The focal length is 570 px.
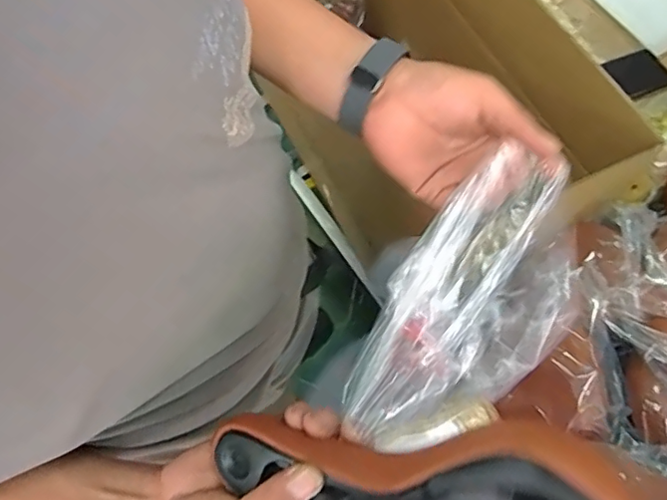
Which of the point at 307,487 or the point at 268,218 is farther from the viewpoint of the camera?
the point at 268,218

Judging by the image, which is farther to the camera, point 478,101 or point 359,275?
point 359,275

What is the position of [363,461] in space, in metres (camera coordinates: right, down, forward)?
(0.018, 0.126, 0.336)

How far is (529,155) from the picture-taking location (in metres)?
0.36

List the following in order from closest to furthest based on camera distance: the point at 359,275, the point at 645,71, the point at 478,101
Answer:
the point at 478,101 < the point at 645,71 < the point at 359,275

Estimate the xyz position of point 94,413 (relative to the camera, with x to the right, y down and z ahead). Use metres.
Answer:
(-0.117, 0.080, 0.284)

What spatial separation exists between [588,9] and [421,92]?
2.461ft

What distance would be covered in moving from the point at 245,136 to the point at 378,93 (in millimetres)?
114

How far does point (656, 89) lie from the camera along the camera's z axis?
887 mm

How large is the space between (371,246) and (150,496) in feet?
2.28

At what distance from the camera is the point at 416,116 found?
390mm

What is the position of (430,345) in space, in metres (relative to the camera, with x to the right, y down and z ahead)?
(0.061, 0.060, 0.355)

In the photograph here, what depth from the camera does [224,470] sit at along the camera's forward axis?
35.9 cm

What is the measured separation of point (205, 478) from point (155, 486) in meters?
0.04

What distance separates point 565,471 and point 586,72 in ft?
2.13

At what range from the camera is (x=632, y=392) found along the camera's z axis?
0.66 meters

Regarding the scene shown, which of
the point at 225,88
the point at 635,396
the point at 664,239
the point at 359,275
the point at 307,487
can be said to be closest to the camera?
the point at 225,88

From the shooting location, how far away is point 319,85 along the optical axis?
427 mm

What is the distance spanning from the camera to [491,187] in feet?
1.17

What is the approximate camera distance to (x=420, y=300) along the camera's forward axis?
14.20 inches

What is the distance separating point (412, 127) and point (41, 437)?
0.28 m

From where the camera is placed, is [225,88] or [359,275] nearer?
[225,88]

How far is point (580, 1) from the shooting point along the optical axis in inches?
37.89
